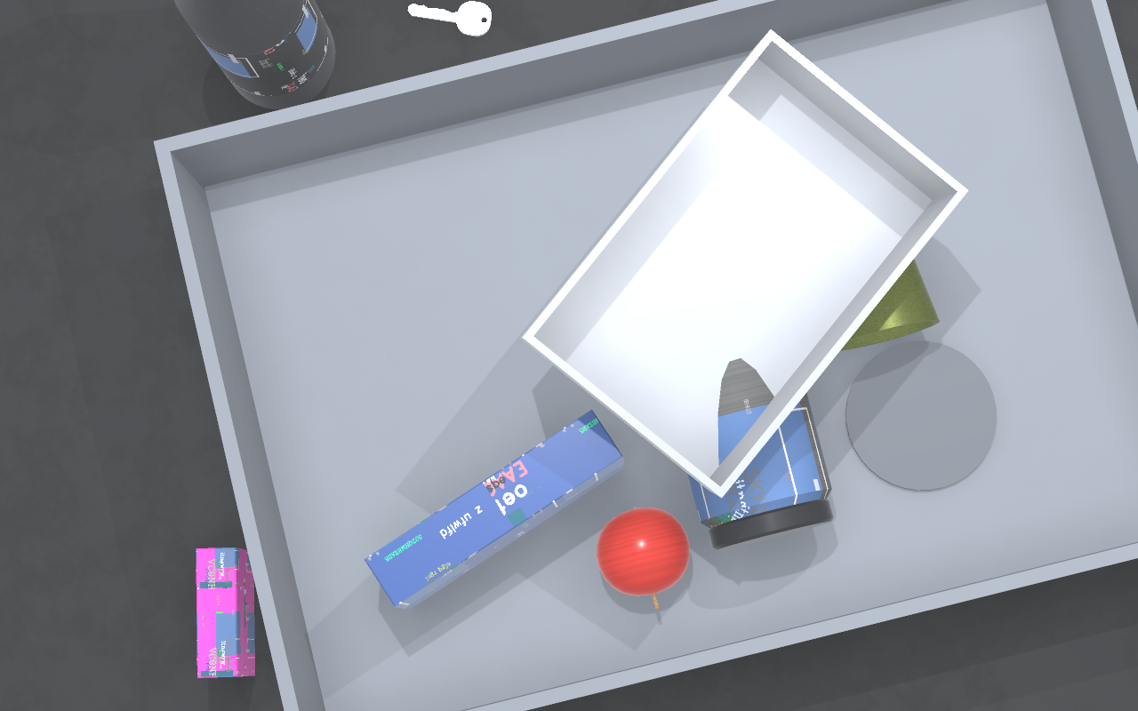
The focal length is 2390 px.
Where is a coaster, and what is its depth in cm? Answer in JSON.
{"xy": [921, 415], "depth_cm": 158.0}
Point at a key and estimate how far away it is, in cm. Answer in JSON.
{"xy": [462, 17], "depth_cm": 162.7}
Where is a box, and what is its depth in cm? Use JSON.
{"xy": [496, 512], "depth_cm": 148.8}
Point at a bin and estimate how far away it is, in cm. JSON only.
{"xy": [744, 259], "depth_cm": 150.5}
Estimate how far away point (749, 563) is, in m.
1.576
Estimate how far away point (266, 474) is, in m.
1.572
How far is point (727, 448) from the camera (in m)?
1.502
